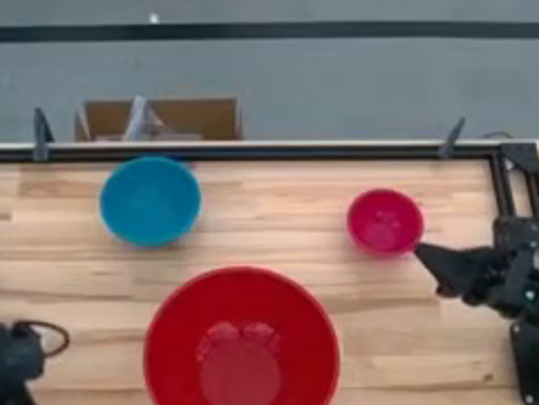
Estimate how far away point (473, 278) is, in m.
0.78
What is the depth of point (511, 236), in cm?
80.3
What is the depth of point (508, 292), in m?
0.73
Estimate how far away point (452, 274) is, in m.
0.80
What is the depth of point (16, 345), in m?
0.83
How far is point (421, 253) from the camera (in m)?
0.81
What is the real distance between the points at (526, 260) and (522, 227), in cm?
7.5
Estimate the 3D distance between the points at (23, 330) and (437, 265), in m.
0.48
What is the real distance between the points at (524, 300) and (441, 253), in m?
0.11
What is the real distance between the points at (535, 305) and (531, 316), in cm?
1.5
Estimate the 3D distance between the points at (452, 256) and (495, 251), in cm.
7.3
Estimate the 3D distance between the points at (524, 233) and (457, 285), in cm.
9.2
